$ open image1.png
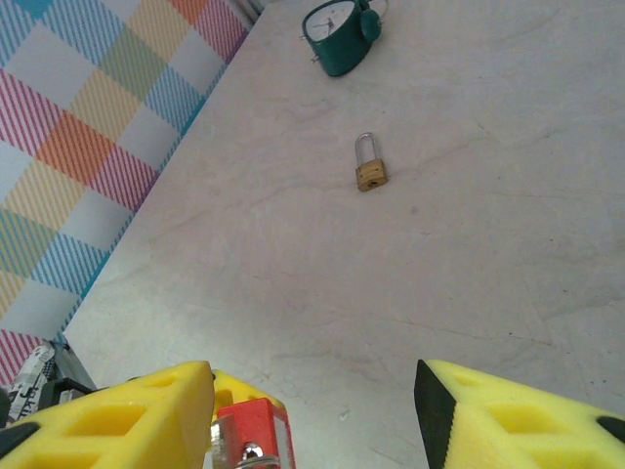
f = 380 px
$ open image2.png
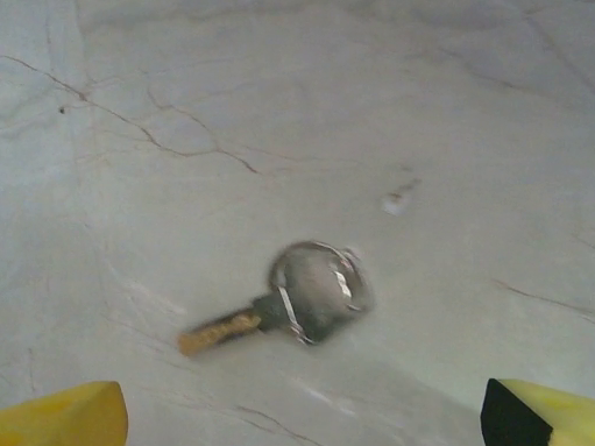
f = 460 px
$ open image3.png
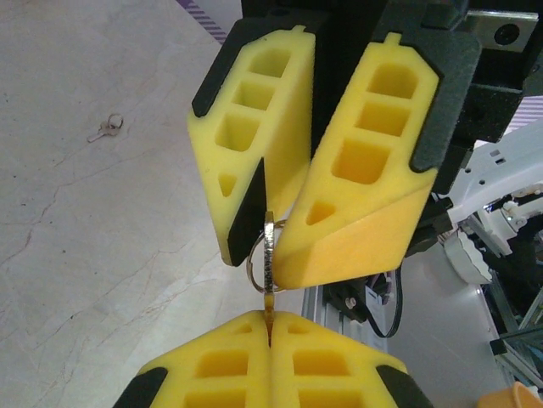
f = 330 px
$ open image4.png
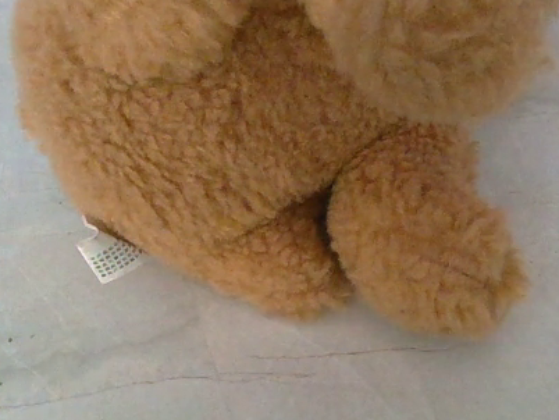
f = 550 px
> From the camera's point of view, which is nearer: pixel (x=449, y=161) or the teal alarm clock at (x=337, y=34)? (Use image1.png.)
Pixel (x=449, y=161)
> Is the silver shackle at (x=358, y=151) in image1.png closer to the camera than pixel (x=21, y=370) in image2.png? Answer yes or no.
No
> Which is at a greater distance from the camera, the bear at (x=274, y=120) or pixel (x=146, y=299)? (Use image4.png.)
Pixel (x=146, y=299)
